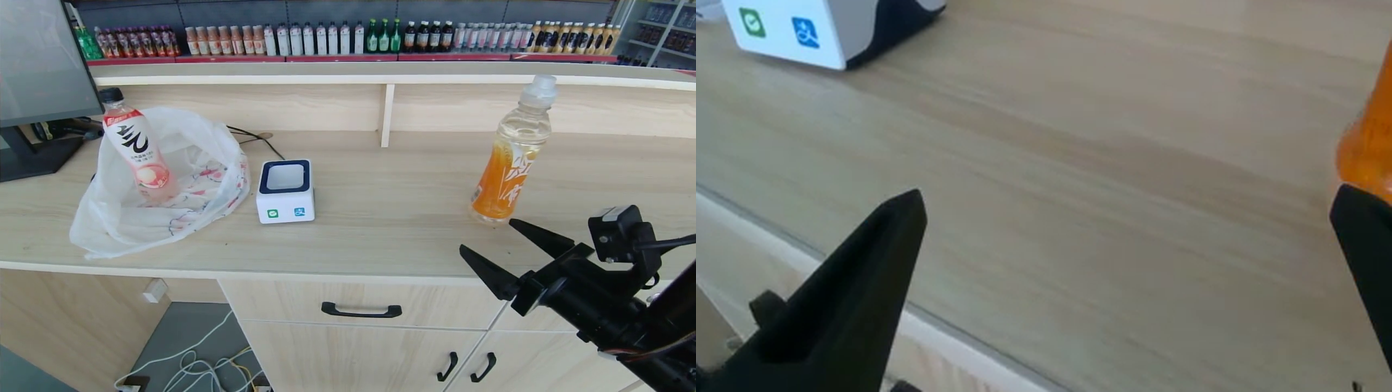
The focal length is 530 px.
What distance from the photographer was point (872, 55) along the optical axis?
38.3 cm

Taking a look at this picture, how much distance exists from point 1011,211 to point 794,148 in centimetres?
14.4

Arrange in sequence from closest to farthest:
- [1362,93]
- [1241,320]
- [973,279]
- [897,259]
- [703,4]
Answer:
1. [897,259]
2. [1241,320]
3. [973,279]
4. [1362,93]
5. [703,4]

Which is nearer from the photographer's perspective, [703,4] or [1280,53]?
[1280,53]

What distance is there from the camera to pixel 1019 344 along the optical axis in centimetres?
19.7

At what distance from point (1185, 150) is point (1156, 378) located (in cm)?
13.4

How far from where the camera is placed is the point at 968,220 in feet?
0.823

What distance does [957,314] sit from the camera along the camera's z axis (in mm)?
211

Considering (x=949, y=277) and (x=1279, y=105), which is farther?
(x=1279, y=105)

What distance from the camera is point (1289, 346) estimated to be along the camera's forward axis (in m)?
0.181

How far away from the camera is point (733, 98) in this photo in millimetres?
365

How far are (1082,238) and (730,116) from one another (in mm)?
251

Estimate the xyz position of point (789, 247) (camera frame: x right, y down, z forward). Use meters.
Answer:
(-0.117, 0.025, 0.254)

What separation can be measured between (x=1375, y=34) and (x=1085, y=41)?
0.658ft

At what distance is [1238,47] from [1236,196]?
15.5cm

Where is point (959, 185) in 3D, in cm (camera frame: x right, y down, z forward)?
(-4.1, -0.5, 27.1)

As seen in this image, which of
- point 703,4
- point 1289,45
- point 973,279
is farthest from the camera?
point 703,4

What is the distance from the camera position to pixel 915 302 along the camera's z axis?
0.718ft

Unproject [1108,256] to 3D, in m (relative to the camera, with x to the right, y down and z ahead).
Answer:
(0.028, 0.026, 0.224)

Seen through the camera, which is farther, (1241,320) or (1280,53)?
(1280,53)

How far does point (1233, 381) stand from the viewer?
0.174 metres

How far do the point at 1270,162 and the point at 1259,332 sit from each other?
104mm

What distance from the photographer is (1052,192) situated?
260 millimetres
